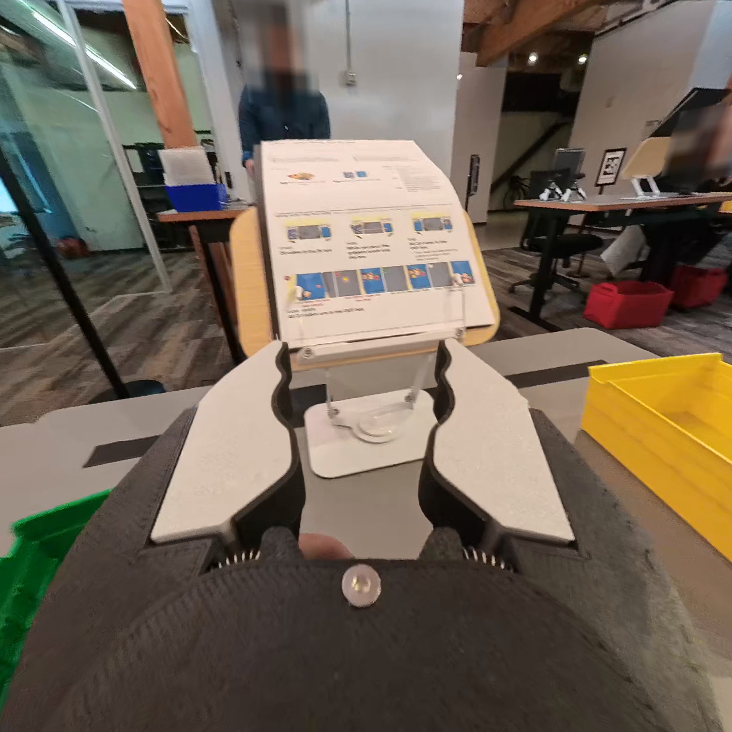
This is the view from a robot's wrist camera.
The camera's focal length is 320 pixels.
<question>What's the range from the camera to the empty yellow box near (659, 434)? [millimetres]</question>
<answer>I'd estimate 361mm.</answer>
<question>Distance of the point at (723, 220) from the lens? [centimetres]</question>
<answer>About 217.4cm.</answer>
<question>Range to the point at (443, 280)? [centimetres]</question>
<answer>43.5cm.</answer>
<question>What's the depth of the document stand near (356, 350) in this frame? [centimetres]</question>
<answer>Approximately 37.1cm.</answer>
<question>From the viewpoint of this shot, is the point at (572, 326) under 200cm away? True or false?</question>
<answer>false</answer>
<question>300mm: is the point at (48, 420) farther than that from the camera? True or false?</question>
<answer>true</answer>
